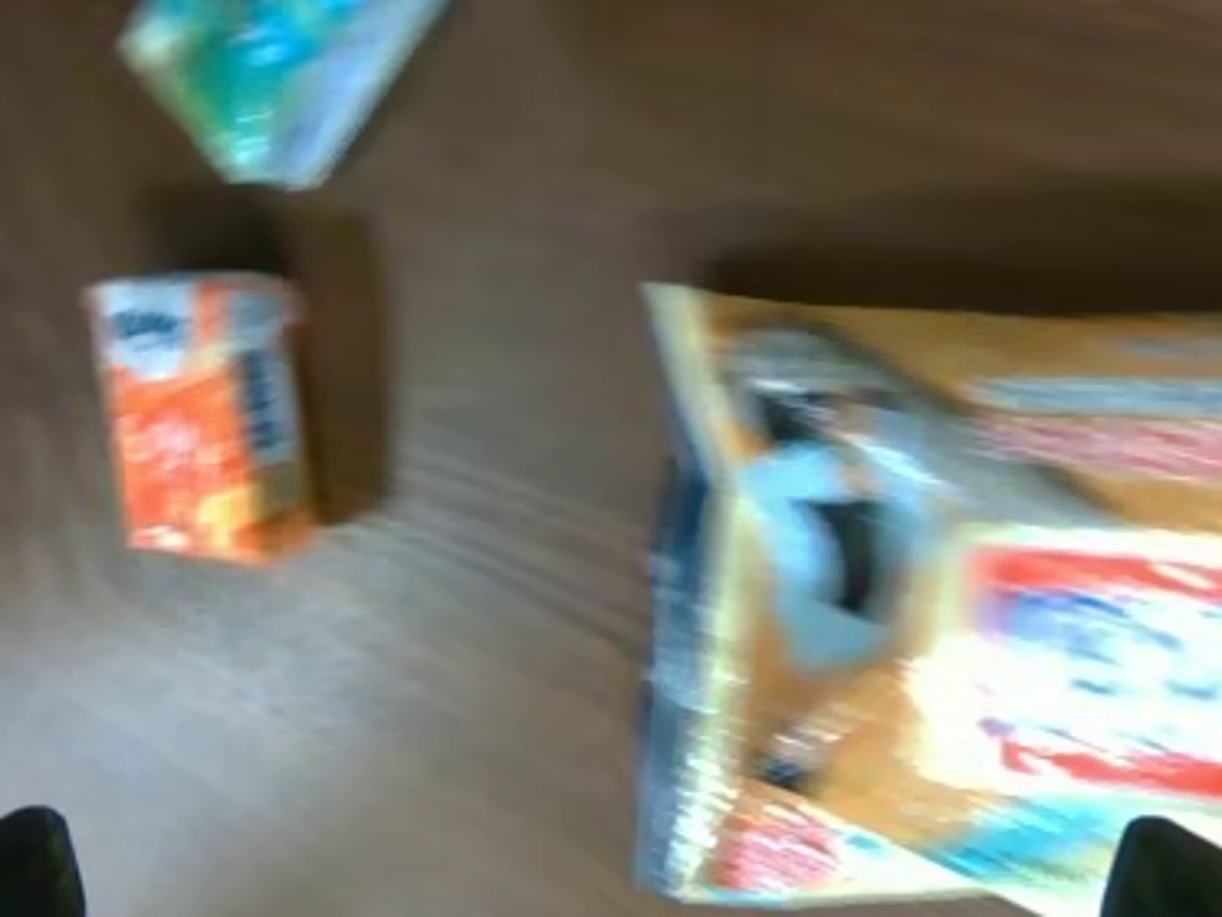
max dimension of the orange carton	72 millimetres
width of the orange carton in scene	50 millimetres
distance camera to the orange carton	264 millimetres
